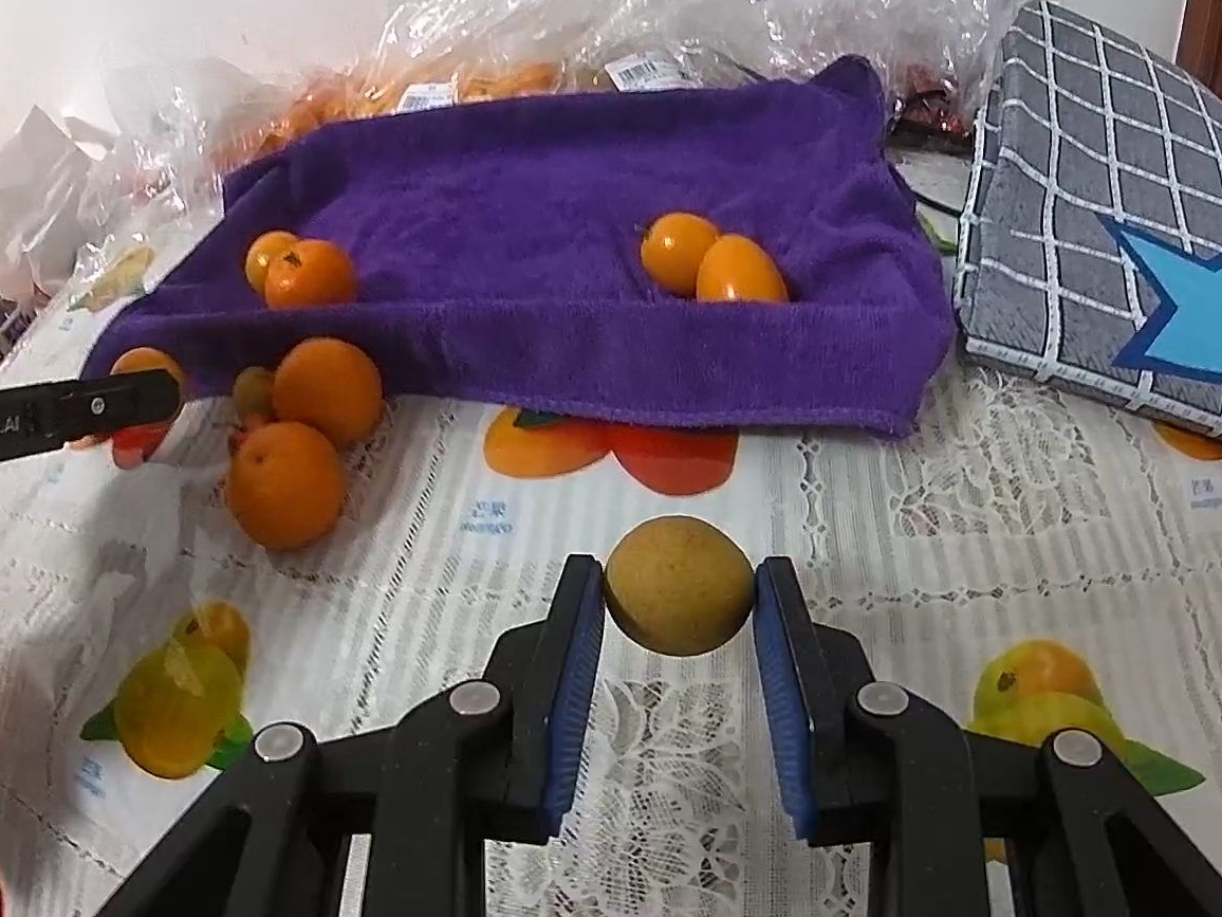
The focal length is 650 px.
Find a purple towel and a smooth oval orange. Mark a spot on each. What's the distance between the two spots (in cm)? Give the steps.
Purple towel: at (492, 227), depth ≈ 30.0 cm
Smooth oval orange: at (673, 246), depth ≈ 23.8 cm
Gap across the image ≈ 9.3 cm
Depth gap = 30.0 - 23.8 = 6.2 cm
Total distance = √(gap across the image² + depth gap²) = √(9.3² + 6.2²) = 11.2 cm
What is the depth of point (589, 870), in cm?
11.9
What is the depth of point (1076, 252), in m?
0.238
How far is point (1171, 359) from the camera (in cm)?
19.1
